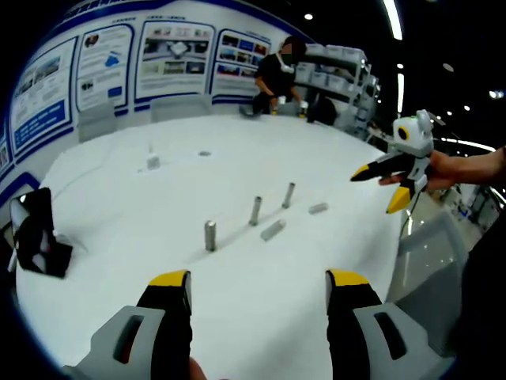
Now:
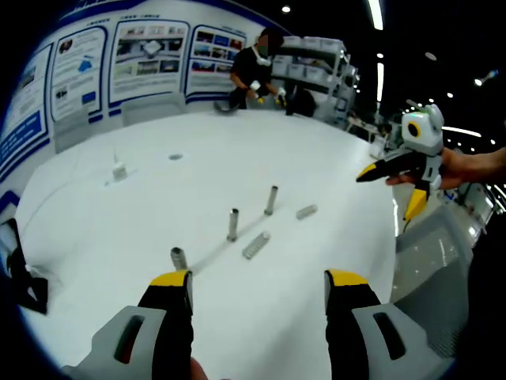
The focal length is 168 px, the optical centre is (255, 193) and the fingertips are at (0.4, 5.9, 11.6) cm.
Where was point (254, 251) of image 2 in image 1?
[271, 234]
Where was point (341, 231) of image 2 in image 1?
[348, 228]
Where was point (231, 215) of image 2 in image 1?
[255, 200]
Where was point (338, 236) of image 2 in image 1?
[345, 232]
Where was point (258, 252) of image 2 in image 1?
[275, 236]
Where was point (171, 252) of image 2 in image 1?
[206, 224]
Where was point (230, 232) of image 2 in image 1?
[252, 217]
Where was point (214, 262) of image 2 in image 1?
[236, 241]
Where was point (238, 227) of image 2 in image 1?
[259, 214]
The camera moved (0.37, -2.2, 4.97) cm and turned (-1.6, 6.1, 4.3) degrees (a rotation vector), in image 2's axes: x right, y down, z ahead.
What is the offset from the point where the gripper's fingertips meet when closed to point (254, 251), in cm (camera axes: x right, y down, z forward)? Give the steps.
In image 1: (271, 234)
Lens distortion: small
Without the rotation = (271, 234) rotated by (1.6, -6.1, -4.3) degrees = (256, 228)
Shift in y = 228 − 251 = -23 px
Pixels from centre = 228 − 193 = 35 px
Depth = (focal length × move down − pixels from centre × move ahead) / shift = (168 × (-2.2) − 35 × 4.97) / (-23) = (-369.6 − 173.95) / (-23) = -543.55 / (-23) = 23.6 cm
Right of the camera ≈ -0.2 cm
Down from the camera ≈ 8.4 cm
From the fingertips = (right, down, depth) − fingertips = (-0.2, 8.4, 23.6) − (0.4, 5.9, 11.6) = (-0.6, 2.5, 12.0) cm
Is that point where the fingertips would close? no
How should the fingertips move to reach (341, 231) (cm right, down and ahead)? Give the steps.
In image 1: (348, 228)
Lens distortion: large, but it has little effect on this depth
Without the rotation = (348, 228) rotated by (1.6, -6.1, -4.3) degrees = (328, 215)
Shift in y = 215 − 231 = -16 px
Pixels from centre = 215 − 193 = 22 px
Depth = (focal length × move down − pixels from centre × move ahead) / shift = (168 × (-2.2) − 22 × 4.97) / (-16) = (-369.6 − 109.34) / (-16) = -478.94 / (-16) = 29.9 cm
Right of the camera ≈ 17.3 cm
Down from the camera ≈ 7.5 cm
From the fingertips = (right, down, depth) − fingertips = (17.3, 7.5, 29.9) − (0.4, 5.9, 11.6) = (16.9, 1.6, 18.3) cm
Is that point where the fingertips would close? no
